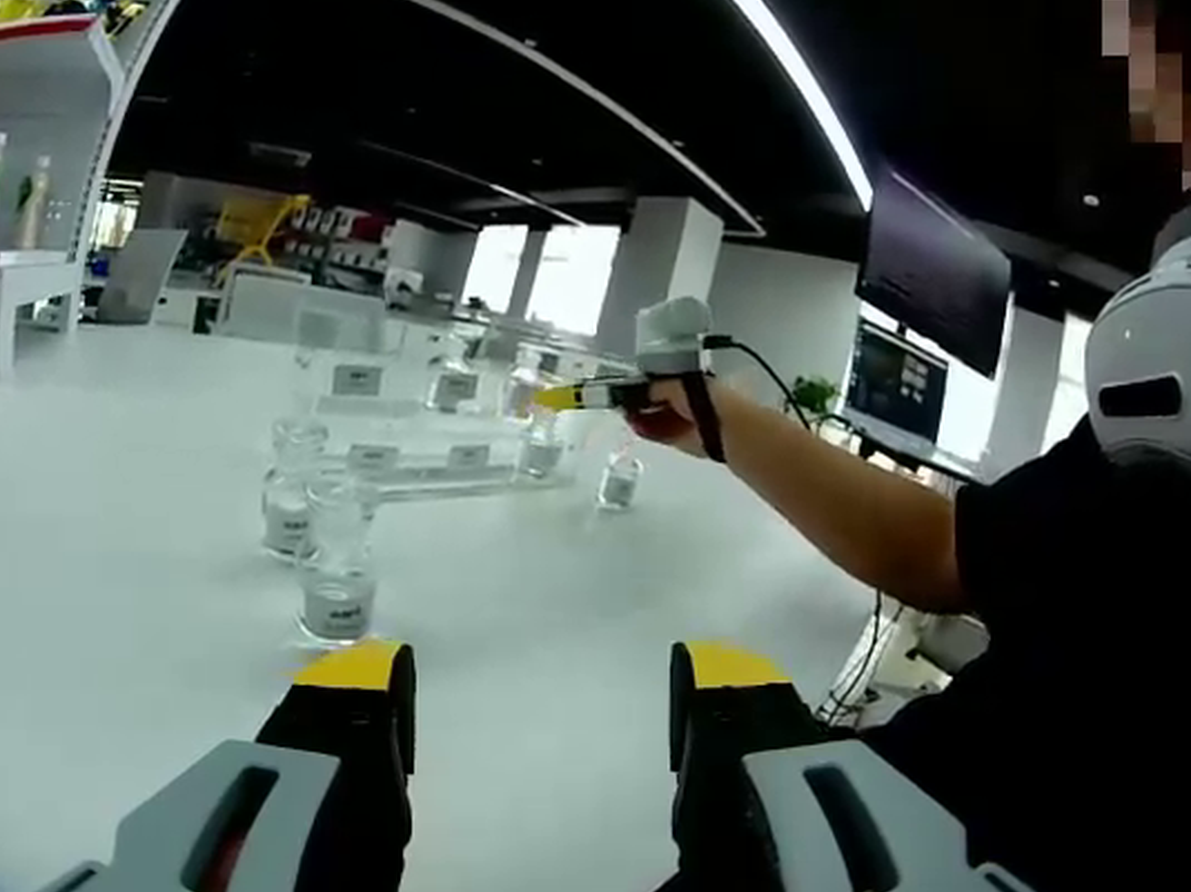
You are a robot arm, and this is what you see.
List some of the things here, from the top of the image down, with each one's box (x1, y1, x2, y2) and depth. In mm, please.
- yellow chair: [216, 196, 309, 283], 2080 mm
- black monitor: [846, 323, 948, 443], 884 mm
- clear glass jar: [425, 336, 481, 414], 500 mm
- clear glass jar: [501, 349, 548, 420], 574 mm
- green potted plant: [793, 376, 839, 423], 2662 mm
- clear glass jar: [519, 409, 563, 480], 554 mm
- clear glass jar: [260, 418, 329, 563], 267 mm
- clear glass jar: [597, 447, 643, 512], 544 mm
- clear glass jar: [301, 476, 378, 645], 210 mm

